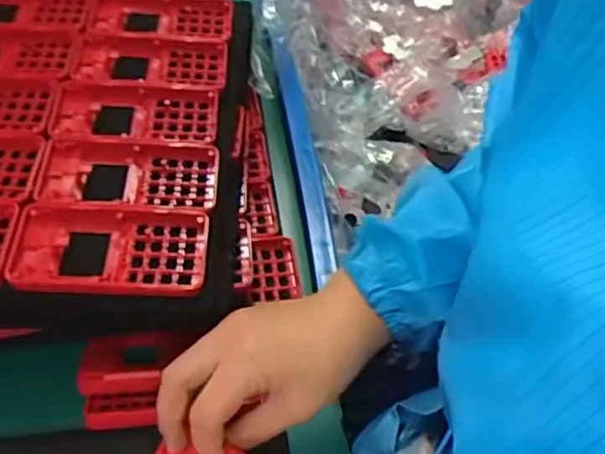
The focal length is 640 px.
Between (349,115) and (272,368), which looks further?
(349,115)

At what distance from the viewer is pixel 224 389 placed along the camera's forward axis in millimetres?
336

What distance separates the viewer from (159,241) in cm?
43.1

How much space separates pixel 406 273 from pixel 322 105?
39.0cm

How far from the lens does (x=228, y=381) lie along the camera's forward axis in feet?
1.099

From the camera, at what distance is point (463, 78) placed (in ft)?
2.746

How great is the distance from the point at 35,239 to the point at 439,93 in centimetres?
50.3

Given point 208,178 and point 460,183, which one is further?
point 208,178

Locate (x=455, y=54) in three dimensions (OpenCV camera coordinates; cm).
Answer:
(20.4, -23.0, 85.3)

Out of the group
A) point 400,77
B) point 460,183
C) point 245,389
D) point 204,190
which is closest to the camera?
point 245,389

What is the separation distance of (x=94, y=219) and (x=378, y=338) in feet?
0.685

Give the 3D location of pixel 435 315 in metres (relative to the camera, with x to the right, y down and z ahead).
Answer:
(0.075, 0.050, 0.362)

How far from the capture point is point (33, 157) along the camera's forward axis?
46.3cm

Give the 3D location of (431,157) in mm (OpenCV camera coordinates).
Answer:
(146, -79, 724)

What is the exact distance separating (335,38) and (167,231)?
0.483m

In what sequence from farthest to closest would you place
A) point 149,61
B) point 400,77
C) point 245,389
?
point 400,77, point 149,61, point 245,389

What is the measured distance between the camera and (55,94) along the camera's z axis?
50.3cm

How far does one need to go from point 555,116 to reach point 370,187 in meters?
0.457

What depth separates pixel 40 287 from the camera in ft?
1.309

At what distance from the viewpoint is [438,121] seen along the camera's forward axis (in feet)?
2.453

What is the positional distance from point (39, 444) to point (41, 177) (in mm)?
186

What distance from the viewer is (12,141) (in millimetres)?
468

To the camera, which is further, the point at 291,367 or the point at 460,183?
the point at 460,183
